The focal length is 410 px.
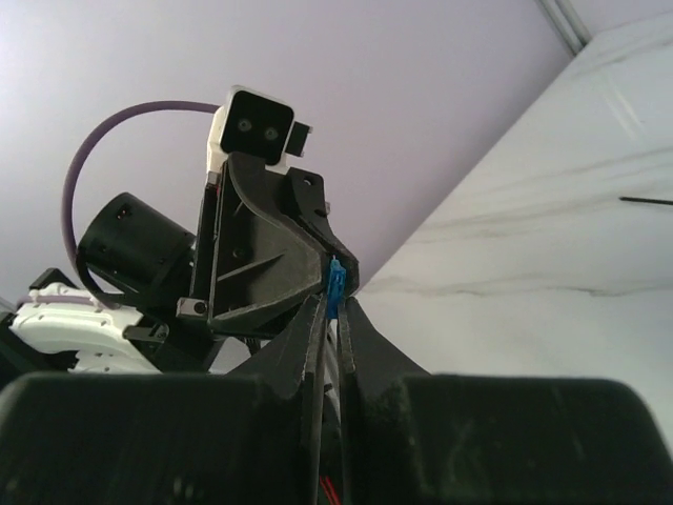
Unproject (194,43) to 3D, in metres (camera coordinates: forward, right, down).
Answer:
(0.622, -0.221, -0.321)

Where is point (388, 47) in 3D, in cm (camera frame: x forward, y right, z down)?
(68.0, 8.1, -34.3)

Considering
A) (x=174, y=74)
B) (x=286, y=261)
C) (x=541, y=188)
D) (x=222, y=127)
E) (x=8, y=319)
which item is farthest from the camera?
(x=174, y=74)

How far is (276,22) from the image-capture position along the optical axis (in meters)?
0.64

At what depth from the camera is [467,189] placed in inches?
27.98

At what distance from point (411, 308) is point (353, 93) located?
37.0cm

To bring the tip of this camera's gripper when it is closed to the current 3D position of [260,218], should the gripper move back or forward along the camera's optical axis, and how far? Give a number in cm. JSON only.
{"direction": "forward", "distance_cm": 6.1}

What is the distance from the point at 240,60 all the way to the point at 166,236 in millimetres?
466

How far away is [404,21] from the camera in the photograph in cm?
67.1

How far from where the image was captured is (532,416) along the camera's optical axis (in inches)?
1.25

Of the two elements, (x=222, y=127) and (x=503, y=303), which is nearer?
(x=222, y=127)

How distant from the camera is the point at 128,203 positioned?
10.89 inches

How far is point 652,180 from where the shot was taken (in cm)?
42.6

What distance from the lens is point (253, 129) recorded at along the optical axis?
0.26 m

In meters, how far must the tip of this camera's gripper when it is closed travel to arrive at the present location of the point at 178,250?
0.17

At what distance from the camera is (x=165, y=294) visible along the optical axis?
0.29m

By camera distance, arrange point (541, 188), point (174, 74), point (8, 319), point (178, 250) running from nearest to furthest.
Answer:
point (178, 250) → point (8, 319) → point (541, 188) → point (174, 74)

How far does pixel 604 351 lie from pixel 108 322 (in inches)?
16.92

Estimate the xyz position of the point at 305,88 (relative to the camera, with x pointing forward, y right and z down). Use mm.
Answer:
(676, -56, -273)

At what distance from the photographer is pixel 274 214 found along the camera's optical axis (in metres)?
0.20

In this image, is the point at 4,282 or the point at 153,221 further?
the point at 4,282

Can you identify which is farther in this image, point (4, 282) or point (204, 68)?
point (4, 282)

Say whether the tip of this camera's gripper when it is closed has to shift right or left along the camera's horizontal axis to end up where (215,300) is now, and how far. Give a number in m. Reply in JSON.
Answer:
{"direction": "left", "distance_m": 0.054}

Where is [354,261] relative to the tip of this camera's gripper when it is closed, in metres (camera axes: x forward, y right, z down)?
(0.008, 0.011, -0.016)

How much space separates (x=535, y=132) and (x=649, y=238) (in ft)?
1.09

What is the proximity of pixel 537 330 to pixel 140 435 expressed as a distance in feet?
1.46

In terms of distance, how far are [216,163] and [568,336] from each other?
345 mm
